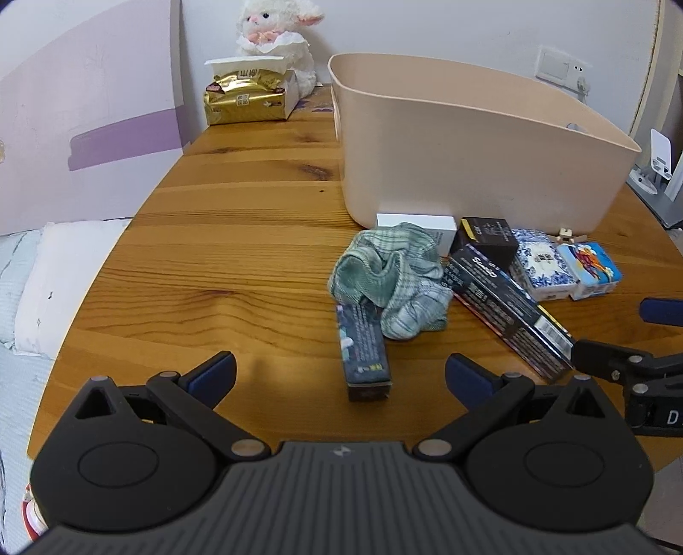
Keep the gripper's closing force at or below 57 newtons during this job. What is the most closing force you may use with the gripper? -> 57 newtons
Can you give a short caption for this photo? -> A robot gripper faces a wooden table with small boxes, a crumpled cloth and a large tub.
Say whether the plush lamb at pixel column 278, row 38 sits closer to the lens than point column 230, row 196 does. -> no
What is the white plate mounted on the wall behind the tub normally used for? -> It is normally used for switching power and plugging in electrical devices.
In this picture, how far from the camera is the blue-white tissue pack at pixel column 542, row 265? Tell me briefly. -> Maybe 8.3 inches.
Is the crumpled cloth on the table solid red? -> No, the crumpled cloth is a green and white checked one.
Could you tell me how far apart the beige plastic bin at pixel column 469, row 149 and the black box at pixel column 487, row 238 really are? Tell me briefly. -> Roughly 2.7 inches in a straight line.
